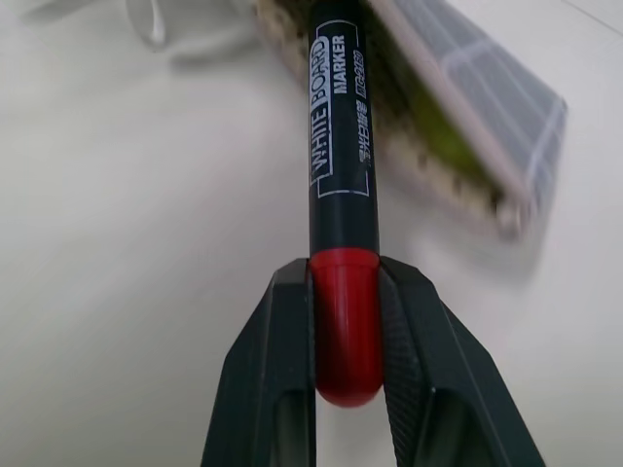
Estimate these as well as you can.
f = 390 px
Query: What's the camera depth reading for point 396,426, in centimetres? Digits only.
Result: 7.2
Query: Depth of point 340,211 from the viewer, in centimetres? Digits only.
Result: 9.4
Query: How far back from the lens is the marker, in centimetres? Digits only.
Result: 9.7
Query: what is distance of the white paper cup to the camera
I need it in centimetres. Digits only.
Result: Not in this picture.
